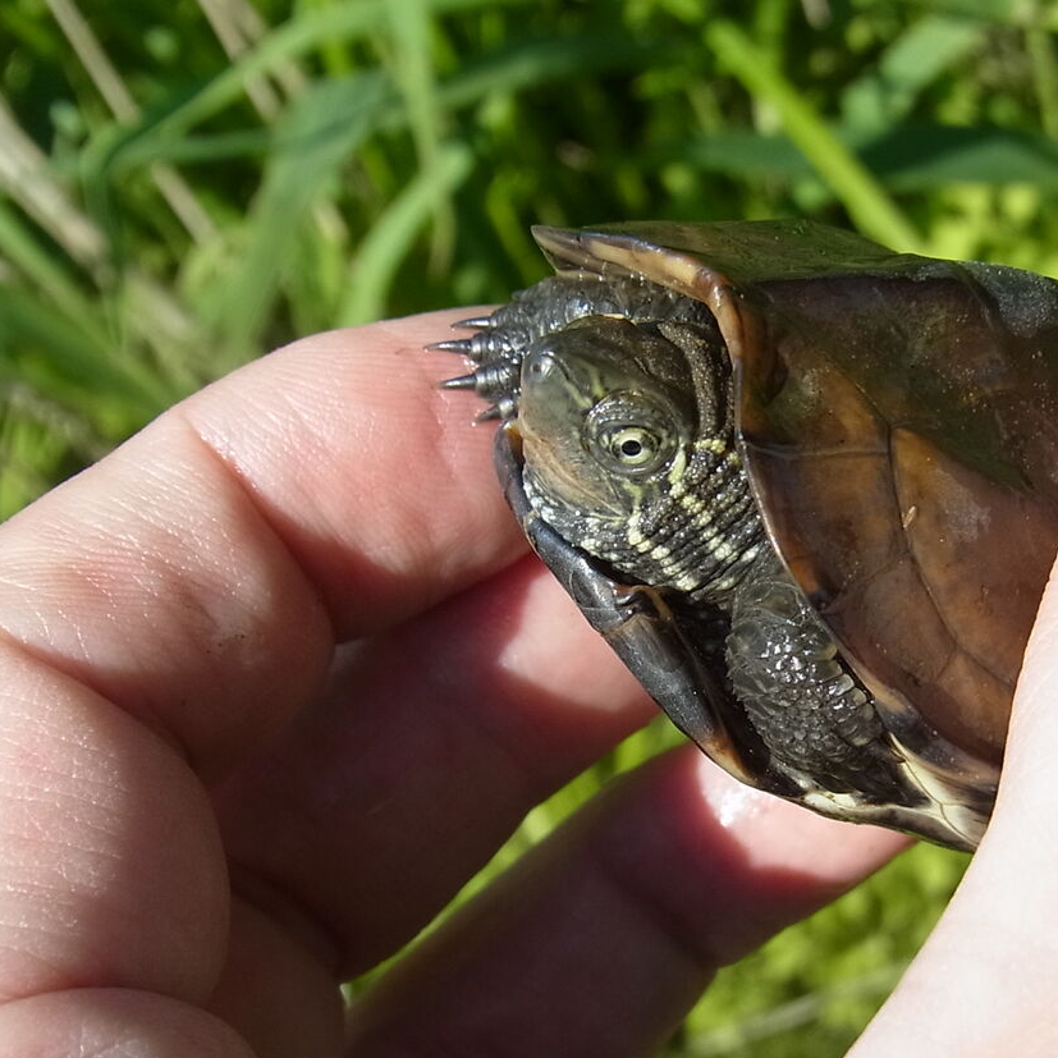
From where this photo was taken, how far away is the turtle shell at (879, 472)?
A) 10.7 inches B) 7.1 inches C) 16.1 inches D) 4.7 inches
D)

